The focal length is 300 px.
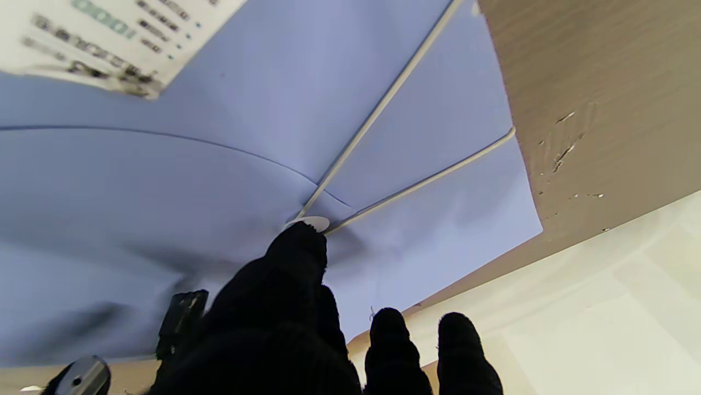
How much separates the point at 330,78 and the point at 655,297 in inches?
17.90

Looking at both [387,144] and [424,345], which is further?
[424,345]

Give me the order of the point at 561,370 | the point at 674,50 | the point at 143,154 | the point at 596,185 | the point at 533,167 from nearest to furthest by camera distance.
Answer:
the point at 143,154, the point at 674,50, the point at 533,167, the point at 596,185, the point at 561,370

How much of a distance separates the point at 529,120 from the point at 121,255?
0.198 meters

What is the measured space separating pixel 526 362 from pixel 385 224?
33.5cm

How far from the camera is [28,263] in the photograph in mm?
109

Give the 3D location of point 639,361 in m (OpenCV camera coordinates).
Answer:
(0.321, 0.169, 0.312)

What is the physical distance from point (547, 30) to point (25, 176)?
0.183 metres

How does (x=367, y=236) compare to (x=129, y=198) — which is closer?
(x=129, y=198)

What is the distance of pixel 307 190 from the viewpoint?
12.5 cm

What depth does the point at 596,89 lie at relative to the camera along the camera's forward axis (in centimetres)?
14.7

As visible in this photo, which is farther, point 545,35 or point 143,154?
point 545,35

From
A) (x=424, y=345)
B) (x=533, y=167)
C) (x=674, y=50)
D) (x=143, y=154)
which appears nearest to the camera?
(x=143, y=154)

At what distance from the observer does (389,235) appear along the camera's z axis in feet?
0.571

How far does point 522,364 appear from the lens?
14.19 inches

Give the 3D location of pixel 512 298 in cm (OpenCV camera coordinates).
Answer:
(22.8, 12.5, 39.1)

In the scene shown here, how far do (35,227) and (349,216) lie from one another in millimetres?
117

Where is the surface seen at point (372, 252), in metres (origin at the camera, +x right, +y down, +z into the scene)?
(0.020, 0.030, 0.183)

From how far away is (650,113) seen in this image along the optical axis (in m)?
0.180

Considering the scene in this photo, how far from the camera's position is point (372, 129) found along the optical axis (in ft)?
0.365

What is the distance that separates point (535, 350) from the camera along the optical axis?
36.0 centimetres

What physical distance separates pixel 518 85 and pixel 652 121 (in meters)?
0.135

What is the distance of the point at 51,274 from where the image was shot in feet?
0.381
